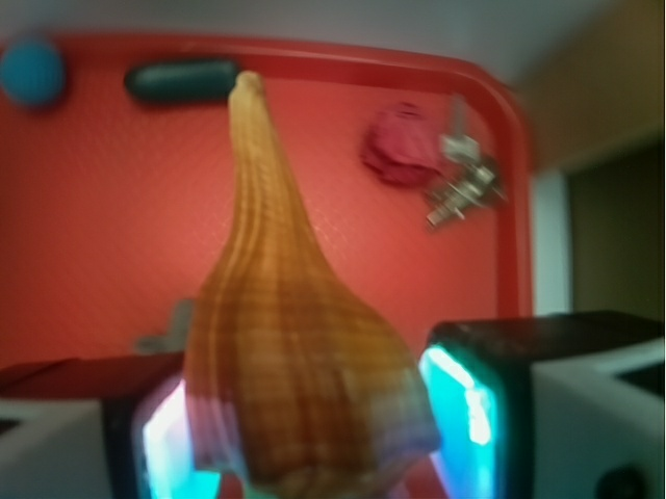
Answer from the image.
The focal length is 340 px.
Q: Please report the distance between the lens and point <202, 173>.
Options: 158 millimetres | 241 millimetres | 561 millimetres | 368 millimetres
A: 241 millimetres
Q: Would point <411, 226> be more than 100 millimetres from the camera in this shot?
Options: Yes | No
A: Yes
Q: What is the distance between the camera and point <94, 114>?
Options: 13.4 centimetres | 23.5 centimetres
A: 23.5 centimetres
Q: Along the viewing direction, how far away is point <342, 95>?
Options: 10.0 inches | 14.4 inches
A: 10.0 inches
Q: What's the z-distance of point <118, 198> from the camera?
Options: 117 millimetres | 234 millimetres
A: 234 millimetres
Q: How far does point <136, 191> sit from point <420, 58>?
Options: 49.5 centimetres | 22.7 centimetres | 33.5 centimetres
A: 22.7 centimetres
